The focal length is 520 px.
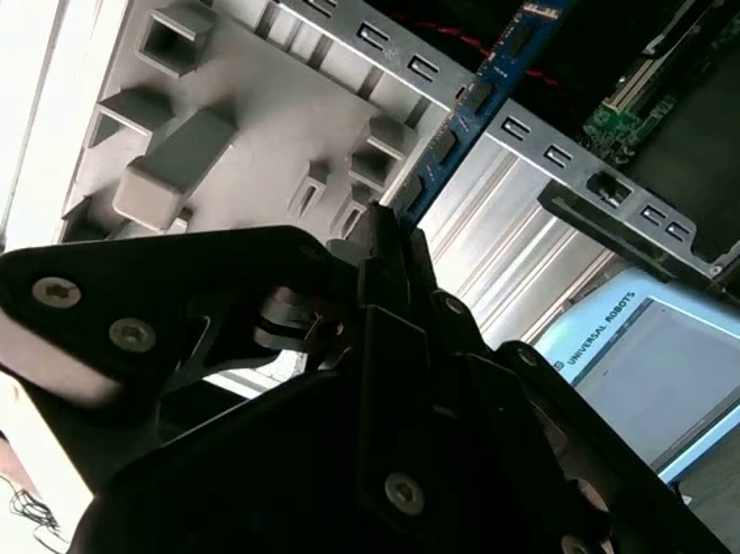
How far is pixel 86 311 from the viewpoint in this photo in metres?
0.07

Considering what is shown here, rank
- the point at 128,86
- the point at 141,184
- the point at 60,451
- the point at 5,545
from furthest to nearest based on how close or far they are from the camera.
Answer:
the point at 5,545
the point at 128,86
the point at 141,184
the point at 60,451

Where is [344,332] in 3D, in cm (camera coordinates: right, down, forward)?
(-0.5, 1.2, 11.1)

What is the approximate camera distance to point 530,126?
20.6cm

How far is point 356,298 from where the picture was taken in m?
0.12

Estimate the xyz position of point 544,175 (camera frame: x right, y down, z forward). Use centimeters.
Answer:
(13.2, -7.7, 39.6)

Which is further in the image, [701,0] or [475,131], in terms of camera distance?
[701,0]

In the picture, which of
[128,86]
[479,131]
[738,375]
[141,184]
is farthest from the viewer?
[738,375]

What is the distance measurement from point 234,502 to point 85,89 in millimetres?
381

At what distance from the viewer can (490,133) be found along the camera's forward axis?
0.21m

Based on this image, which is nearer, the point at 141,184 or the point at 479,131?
the point at 479,131

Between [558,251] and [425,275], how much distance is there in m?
0.32

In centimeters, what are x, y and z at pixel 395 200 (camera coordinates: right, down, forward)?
(0.8, -2.6, 17.5)

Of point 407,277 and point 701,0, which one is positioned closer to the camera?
point 407,277

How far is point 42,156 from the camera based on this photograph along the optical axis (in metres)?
0.38

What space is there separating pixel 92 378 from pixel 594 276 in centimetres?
43.6

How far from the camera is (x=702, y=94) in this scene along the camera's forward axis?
34.3cm

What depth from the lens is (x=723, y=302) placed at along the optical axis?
43.1cm

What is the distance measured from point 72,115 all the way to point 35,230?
110mm

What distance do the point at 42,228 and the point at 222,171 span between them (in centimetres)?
16.6

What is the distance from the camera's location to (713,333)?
0.45 metres

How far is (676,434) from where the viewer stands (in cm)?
51.6

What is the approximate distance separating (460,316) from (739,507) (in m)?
2.50
